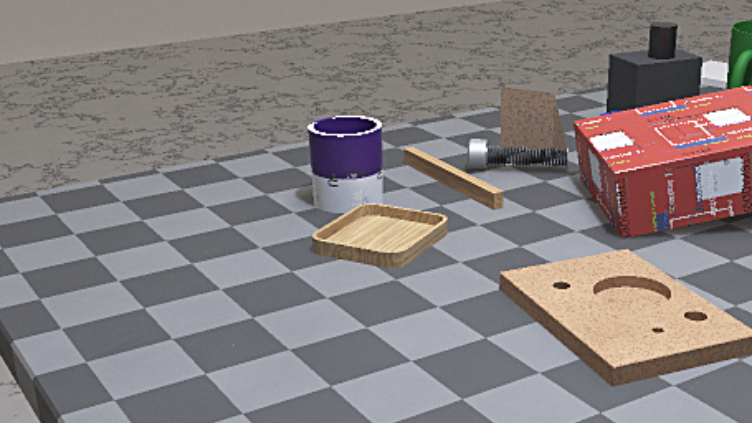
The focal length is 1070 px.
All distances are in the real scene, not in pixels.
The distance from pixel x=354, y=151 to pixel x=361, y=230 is 0.060 metres.
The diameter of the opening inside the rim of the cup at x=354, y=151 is 0.046 metres.
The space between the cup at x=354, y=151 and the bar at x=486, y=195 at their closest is 0.054 metres.
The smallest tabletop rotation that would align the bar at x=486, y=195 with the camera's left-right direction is 62 degrees.
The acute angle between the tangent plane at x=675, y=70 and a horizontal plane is 89 degrees.
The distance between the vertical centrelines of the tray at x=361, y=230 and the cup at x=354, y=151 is 0.085 metres.
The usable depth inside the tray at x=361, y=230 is 0.008 metres.
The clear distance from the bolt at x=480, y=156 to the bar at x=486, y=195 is 0.021 metres.
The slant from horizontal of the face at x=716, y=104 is 10 degrees.
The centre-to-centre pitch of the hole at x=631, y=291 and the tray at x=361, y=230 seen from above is 0.186 metres.
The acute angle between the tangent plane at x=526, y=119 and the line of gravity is 0 degrees.
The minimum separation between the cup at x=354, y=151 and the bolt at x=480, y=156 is 0.084 metres.
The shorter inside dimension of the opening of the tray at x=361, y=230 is 0.064 metres.
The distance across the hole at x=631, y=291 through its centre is 0.045 metres.
